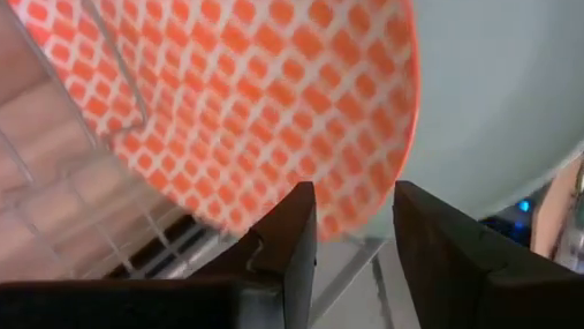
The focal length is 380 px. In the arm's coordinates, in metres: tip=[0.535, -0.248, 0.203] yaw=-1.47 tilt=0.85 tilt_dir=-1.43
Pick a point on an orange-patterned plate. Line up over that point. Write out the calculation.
Orange-patterned plate: pixel (228, 67)
Going straight down, the gripper lands at: (203, 135)
Gap right in the picture ≈ 0.003 m
Gap up in the picture ≈ 0.031 m
Picture right, in the arm's axes = (cos(yaw), sin(yaw)) = (cos(-1.47), sin(-1.47)) = (0.101, -0.995)
Picture up, in the arm's axes = (-sin(yaw), cos(yaw)) = (0.995, 0.101)
Move = gap right * picture right + gap up * picture up = 0.003 * (0.101, -0.995) + 0.031 * (0.995, 0.101) = (0.031, 0.000) m
New position = tip + move = (0.535, -0.248) + (0.031, 0.000) = (0.566, -0.248) m
Length of the move = sqrt(0.031^2 + 0.000^2) = 0.031 m
Lined up to begin with (within 0.02 m)? 0.031 >= 0.02, so no
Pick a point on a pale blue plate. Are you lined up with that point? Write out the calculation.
Pale blue plate: pixel (538, 57)
Going straight down, the gripper lands at: (203, 135)
Gap right in the picture ≈ 0.111 m
Gap up in the picture ≈ 0.032 m
Picture right, in the arm's axes = (cos(yaw), sin(yaw)) = (cos(-1.47), sin(-1.47)) = (0.101, -0.995)
Picture up, in the arm's axes = (-sin(yaw), cos(yaw)) = (0.995, 0.101)
Move = gap right * picture right + gap up * picture up = 0.111 * (0.101, -0.995) + 0.032 * (0.995, 0.101) = (0.043, -0.107) m
New position = tip + move = (0.535, -0.248) + (0.043, -0.107) = (0.578, -0.355) m
Length of the move = sqrt(0.043^2 + (-0.107)^2) = 0.115 m
Lined up (within 0.02 m)? 0.115 >= 0.02, so no
